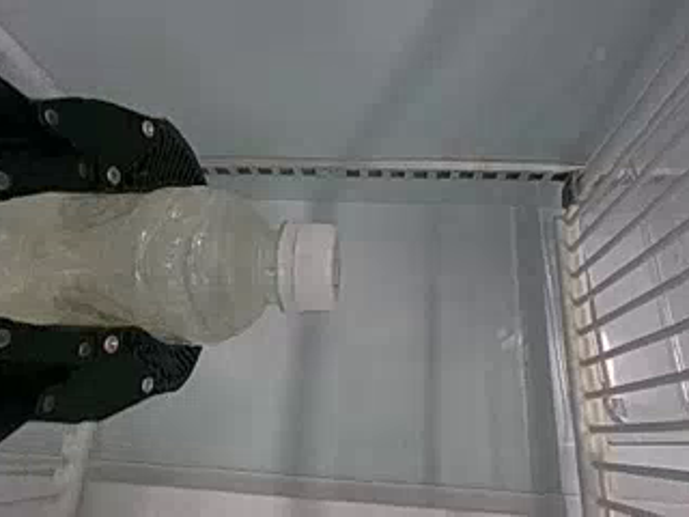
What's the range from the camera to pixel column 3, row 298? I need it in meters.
0.137 meters
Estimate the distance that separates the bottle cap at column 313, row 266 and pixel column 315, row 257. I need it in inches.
0.1 inches
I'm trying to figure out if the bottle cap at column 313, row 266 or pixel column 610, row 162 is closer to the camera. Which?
the bottle cap at column 313, row 266
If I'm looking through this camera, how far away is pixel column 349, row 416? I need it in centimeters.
27.4 centimeters
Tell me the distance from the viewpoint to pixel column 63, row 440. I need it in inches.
10.2 inches
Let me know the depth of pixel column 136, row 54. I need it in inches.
8.6 inches
